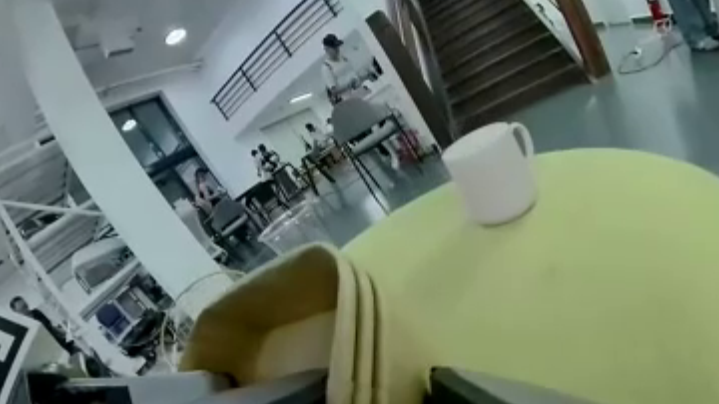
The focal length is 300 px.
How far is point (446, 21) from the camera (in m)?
3.234
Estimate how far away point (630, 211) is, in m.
0.224
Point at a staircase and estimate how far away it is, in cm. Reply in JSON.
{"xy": [502, 59], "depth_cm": 250.4}
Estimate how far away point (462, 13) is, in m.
3.125
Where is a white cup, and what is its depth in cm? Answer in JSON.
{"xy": [488, 165], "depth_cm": 29.6}
